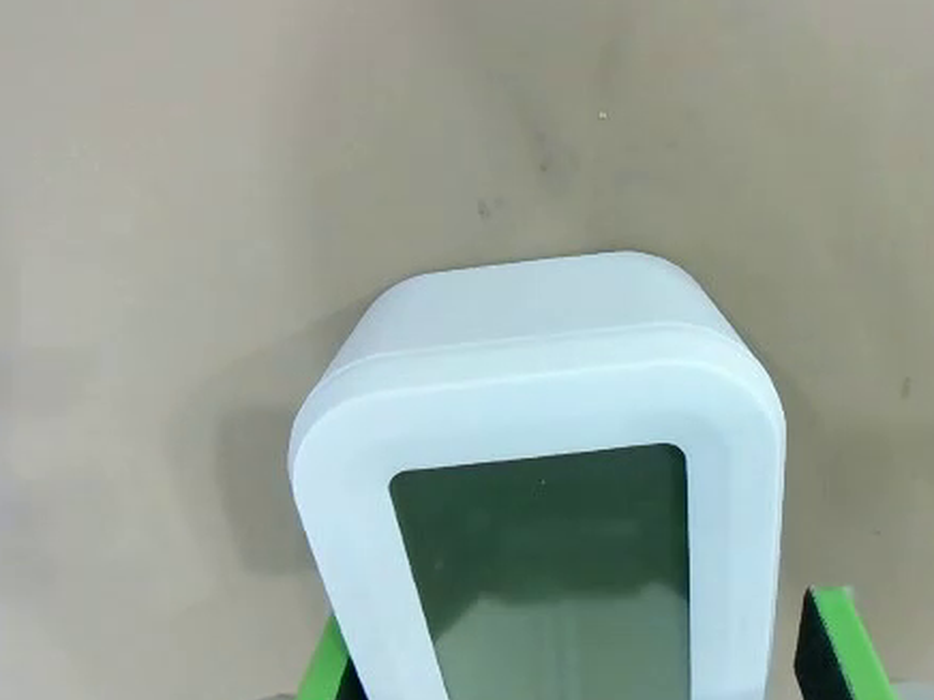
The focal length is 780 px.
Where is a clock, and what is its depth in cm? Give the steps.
Location: (538, 504)
Endpoints: (320, 567), (776, 556)
Size in pixels = √((776 - 320)² + (567 - 556)²) = 456 px
True size ≈ 6.7 cm
Distance from the camera = focal length × true size / size in pixels = 780 × 6.7 / 456 = 11.5 cm
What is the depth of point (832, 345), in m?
0.149
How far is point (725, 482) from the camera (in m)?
0.105
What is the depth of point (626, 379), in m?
0.097
